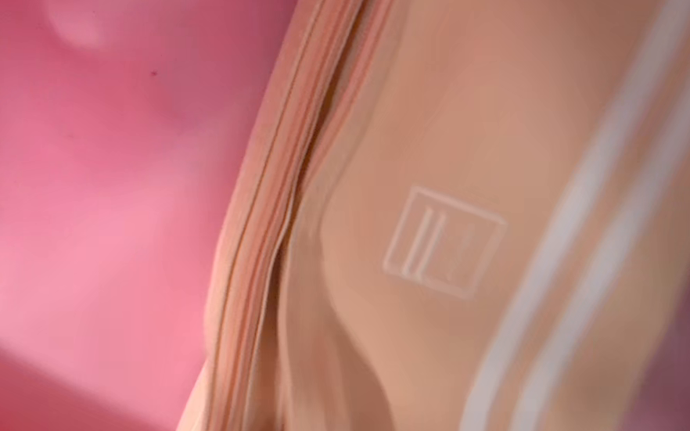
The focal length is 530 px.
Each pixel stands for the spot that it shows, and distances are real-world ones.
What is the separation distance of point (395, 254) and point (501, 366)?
43 millimetres

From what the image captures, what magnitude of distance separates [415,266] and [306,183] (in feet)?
0.124

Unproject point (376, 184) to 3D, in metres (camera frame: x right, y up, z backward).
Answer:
(0.007, 0.008, -0.144)

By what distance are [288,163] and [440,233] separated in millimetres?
46

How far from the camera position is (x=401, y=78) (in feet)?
0.456

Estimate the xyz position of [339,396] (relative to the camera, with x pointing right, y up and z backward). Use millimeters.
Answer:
(-3, -45, -142)

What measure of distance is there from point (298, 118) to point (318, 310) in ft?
0.159

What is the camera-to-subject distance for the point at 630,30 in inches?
5.20

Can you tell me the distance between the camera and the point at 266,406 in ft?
0.441

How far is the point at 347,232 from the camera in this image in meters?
0.145

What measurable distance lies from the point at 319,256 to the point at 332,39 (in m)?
0.053

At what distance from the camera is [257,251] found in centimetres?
13.1

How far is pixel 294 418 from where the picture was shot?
13.2cm

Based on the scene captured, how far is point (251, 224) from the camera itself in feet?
0.432

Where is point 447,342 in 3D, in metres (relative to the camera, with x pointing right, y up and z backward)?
(0.027, -0.033, -0.152)

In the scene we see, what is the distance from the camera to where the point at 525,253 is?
0.149 metres

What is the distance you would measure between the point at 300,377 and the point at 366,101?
0.223 feet

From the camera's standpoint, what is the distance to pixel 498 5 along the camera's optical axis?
134 mm
